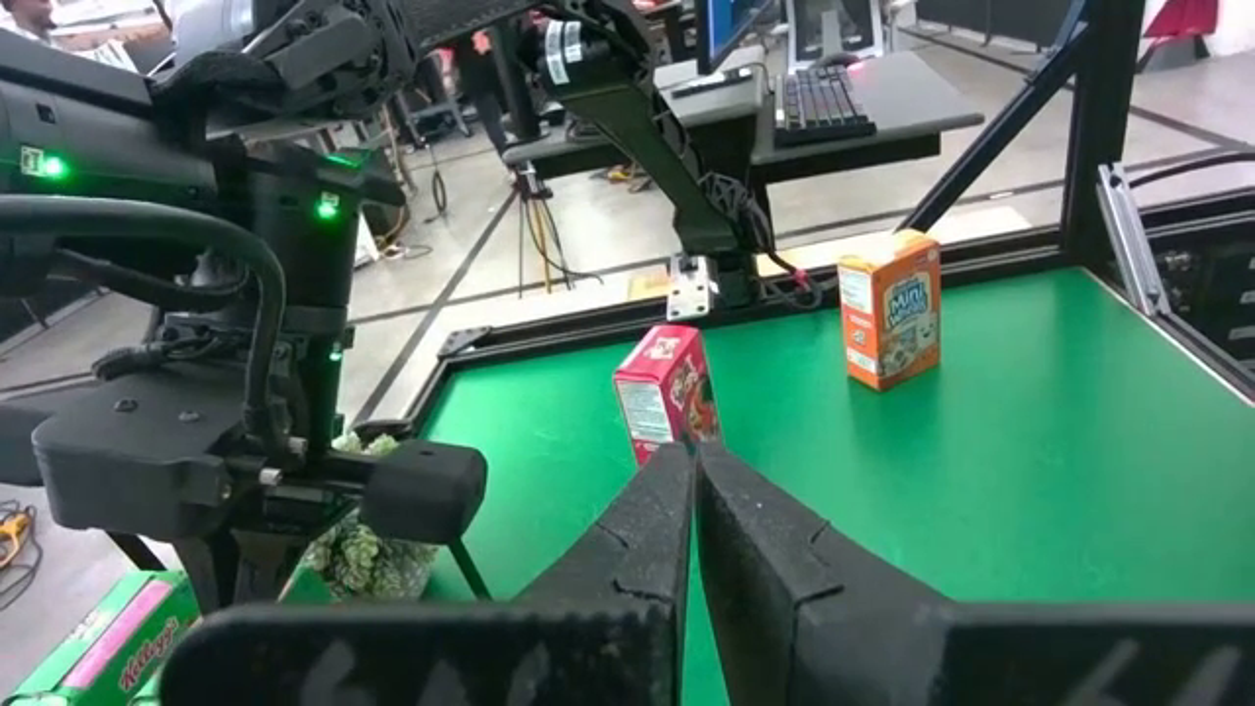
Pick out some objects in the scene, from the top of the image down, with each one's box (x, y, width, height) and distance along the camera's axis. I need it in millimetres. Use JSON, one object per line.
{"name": "black keyboard", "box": [775, 67, 102, 80], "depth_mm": 1137}
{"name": "orange cereal box", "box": [837, 231, 104, 159], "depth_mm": 525}
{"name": "red box", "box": [614, 326, 106, 139], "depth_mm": 458}
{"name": "green Kellogg's box", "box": [6, 573, 192, 133], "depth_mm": 289}

